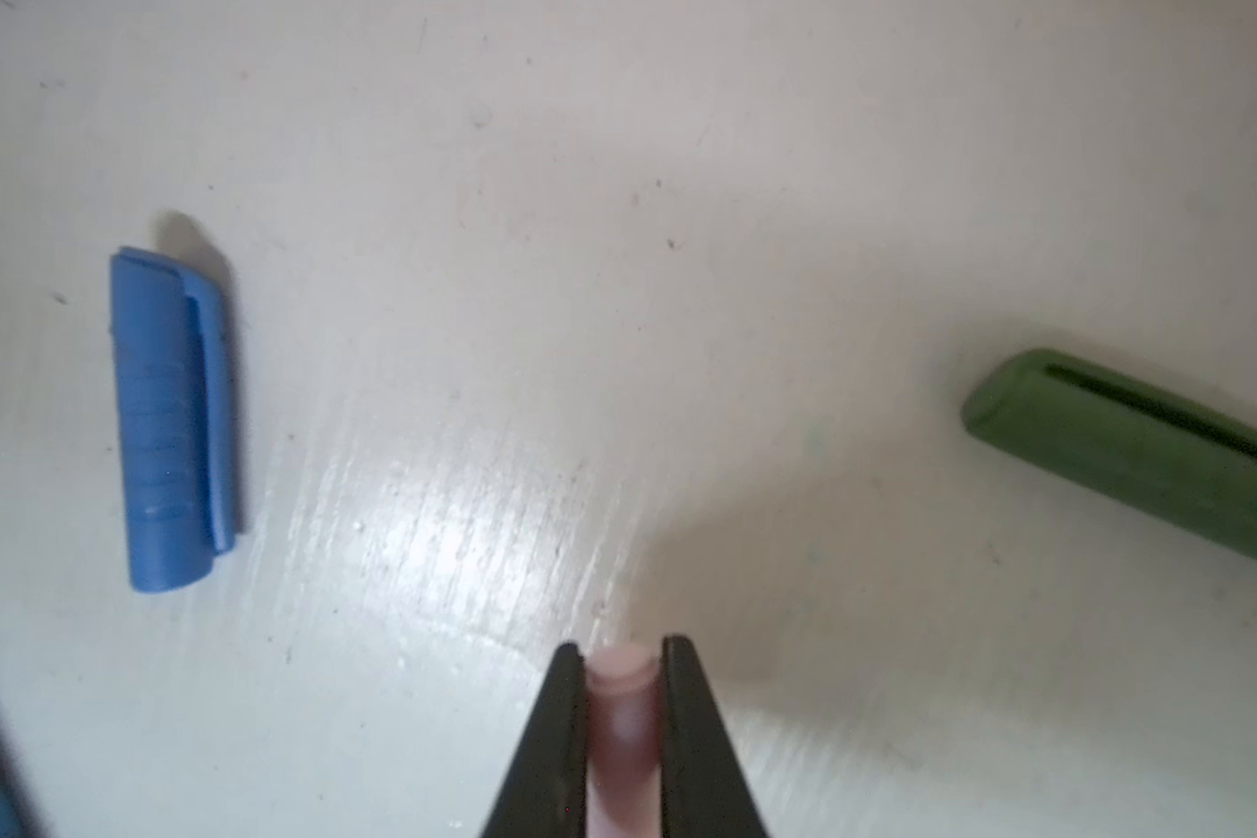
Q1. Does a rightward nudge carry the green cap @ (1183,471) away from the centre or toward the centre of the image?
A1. away from the centre

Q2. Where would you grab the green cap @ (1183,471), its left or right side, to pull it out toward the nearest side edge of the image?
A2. right

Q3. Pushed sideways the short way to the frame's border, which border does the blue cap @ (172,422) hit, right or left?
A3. left

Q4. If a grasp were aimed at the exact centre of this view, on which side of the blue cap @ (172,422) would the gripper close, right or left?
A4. right

